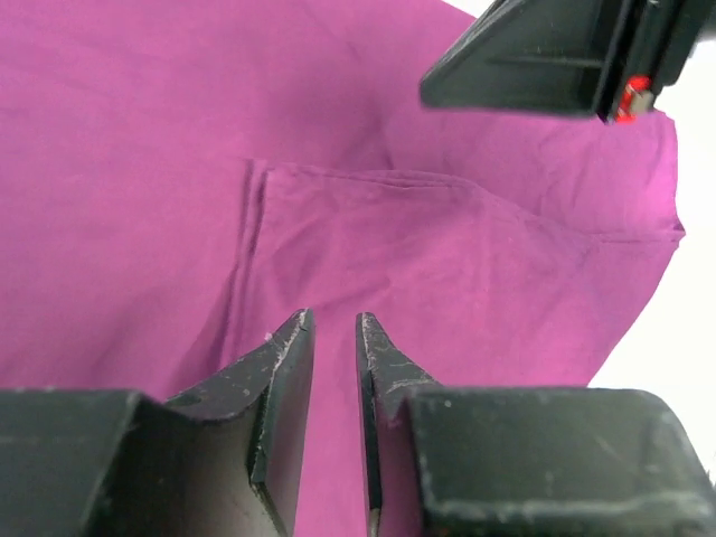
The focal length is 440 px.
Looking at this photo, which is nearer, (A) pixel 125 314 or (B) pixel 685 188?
(A) pixel 125 314

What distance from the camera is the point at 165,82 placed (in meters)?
0.27

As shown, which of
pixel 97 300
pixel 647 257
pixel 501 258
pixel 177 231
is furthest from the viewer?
pixel 647 257

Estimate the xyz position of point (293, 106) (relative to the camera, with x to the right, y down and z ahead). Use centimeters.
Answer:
(-3.9, -11.5, 30.5)

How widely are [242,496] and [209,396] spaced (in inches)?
0.72

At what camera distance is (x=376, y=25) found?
1.117 feet

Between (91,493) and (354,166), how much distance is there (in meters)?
0.30

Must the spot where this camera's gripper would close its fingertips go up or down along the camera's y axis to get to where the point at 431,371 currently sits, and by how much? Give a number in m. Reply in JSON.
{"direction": "down", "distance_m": 0.050}

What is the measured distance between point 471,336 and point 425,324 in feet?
0.13

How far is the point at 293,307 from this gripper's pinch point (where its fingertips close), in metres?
0.14

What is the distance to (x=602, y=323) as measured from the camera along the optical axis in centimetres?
39.8

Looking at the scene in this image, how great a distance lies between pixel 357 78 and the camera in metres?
0.33

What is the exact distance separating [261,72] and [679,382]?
0.48 meters

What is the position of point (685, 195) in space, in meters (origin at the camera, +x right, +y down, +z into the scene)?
(0.366, -0.084, 0.473)

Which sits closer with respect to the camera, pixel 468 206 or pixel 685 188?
pixel 468 206

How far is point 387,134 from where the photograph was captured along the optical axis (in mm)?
333

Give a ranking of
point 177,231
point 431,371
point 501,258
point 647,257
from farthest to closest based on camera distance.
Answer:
point 647,257
point 501,258
point 431,371
point 177,231

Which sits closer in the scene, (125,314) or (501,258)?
(125,314)

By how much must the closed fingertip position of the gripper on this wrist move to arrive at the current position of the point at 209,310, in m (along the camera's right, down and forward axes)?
(-0.080, 0.006, 0.118)

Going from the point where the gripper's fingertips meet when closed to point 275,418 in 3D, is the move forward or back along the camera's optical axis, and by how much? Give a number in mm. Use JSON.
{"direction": "back", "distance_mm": 68}

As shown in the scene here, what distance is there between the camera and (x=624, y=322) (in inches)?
16.18

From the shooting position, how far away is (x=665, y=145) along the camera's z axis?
471 millimetres

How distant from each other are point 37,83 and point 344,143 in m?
0.19

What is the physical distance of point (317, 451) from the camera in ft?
0.91

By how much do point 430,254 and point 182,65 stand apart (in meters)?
0.21

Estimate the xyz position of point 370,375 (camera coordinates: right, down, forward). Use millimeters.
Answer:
(4, 21, 90)

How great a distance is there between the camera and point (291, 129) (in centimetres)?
30.3
